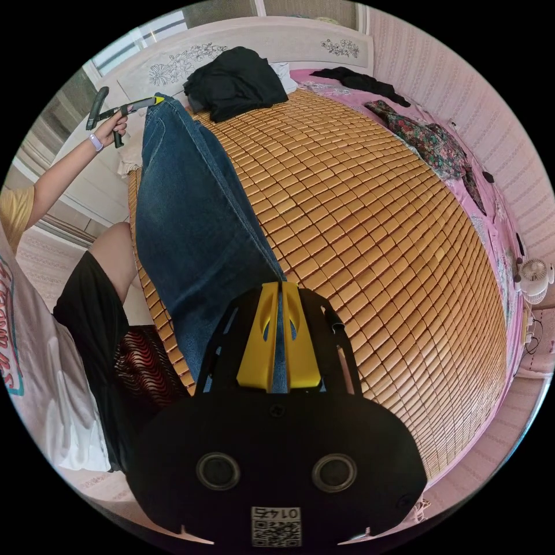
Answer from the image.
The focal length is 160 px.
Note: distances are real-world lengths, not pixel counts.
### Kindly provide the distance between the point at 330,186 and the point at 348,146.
about 17.1 centimeters

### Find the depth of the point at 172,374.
about 38.4 centimeters

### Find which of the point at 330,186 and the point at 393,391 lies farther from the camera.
the point at 330,186

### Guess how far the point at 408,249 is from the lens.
about 24.8 centimeters

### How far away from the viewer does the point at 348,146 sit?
about 29.8 centimeters

